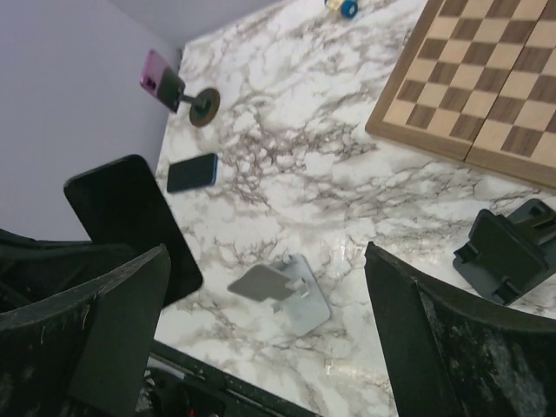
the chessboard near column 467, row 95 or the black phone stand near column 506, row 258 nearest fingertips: black phone stand
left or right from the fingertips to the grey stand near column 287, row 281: right
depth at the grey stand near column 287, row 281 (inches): 17.8
